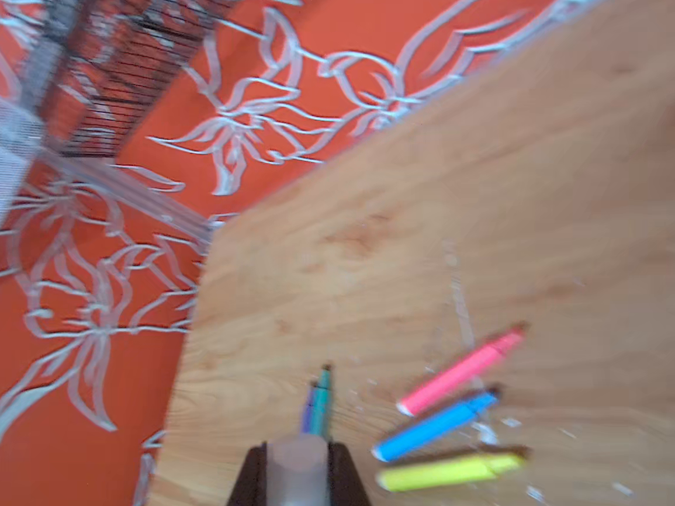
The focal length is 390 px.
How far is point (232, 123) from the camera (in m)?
0.627
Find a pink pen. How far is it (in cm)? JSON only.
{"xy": [492, 352], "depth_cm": 31.4}
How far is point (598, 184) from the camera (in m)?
0.314
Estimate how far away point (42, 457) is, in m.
0.600
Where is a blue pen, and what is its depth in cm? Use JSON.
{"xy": [464, 411], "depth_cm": 31.1}
